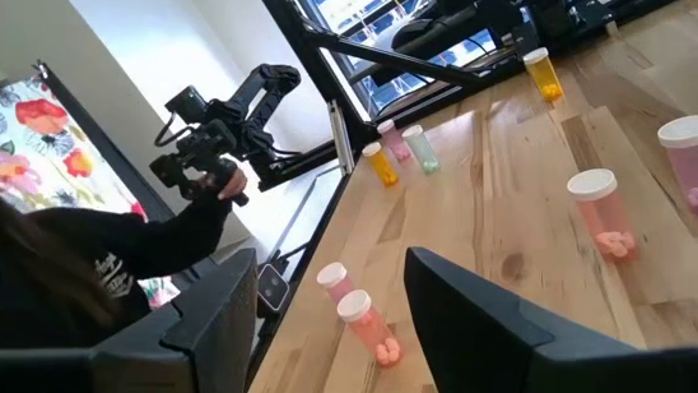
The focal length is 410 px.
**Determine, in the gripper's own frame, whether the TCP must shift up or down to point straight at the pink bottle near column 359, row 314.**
Move down.

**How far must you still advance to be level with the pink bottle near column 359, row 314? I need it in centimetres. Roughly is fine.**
16 cm.

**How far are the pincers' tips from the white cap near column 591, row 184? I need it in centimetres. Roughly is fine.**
It measures 24 cm.

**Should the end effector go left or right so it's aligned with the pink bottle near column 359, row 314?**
Right, judging by the image.

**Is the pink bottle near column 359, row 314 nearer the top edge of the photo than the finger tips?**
No.

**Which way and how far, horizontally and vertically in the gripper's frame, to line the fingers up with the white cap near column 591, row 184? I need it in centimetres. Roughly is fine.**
Move 18 cm right and 3 cm down.

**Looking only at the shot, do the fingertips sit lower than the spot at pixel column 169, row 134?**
Yes.

